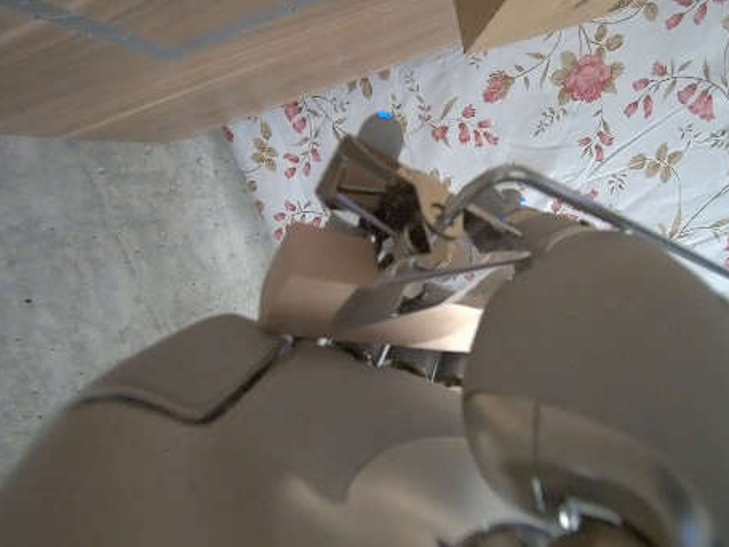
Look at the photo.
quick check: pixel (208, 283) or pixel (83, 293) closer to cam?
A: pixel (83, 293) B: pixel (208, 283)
A
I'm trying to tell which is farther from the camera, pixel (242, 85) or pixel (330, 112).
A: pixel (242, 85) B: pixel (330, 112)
B
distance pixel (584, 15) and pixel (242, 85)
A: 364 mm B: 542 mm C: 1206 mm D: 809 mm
A
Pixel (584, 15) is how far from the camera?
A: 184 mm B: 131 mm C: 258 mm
C
